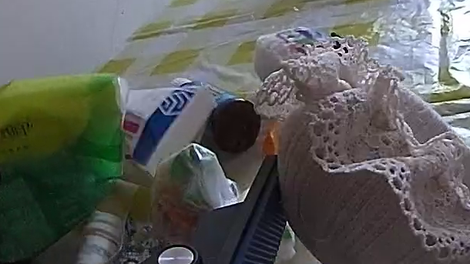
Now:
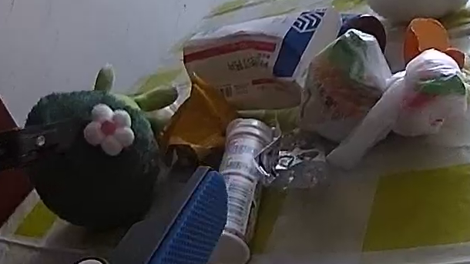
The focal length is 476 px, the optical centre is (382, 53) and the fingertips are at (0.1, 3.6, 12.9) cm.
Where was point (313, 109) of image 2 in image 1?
[156, 219]
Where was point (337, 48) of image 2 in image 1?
[177, 163]
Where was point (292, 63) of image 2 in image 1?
[149, 151]
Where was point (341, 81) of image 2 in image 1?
[176, 201]
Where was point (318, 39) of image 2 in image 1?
[180, 127]
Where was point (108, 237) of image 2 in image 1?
out of view
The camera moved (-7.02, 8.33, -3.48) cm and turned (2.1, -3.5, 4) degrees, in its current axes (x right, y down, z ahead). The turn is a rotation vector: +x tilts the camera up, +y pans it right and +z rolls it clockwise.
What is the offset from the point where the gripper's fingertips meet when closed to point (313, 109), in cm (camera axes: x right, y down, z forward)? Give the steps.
In image 1: (156, 219)
Lens distortion: too large to triangulate
Depth ≈ 28.7 cm
Right of the camera = (x - centre x) * depth / focal length = (313 - 382) * 28.7 / 476 = -4.2 cm
Down from the camera = (y - centre y) * depth / focal length = (109 - 53) * 28.7 / 476 = 3.4 cm
Offset = (right, down, depth) - fingertips = (-4.2, 3.4, 28.7) - (0.1, 3.6, 12.9) = (-4.3, -0.2, 15.8) cm
Would closing now pinch that exact spot? no
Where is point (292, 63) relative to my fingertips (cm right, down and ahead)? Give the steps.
In image 1: (149, 151)
Lens distortion: too large to triangulate
Depth ≈ 32.9 cm
Right of the camera = (x - centre x) * depth / focal length = (292 - 382) * 32.9 / 476 = -6.2 cm
Down from the camera = (y - centre y) * depth / focal length = (63 - 53) * 32.9 / 476 = 0.7 cm
Offset = (right, down, depth) - fingertips = (-6.2, 0.7, 32.9) - (0.1, 3.6, 12.9) = (-6.3, -2.9, 20.0) cm
Would closing now pinch that exact spot? no
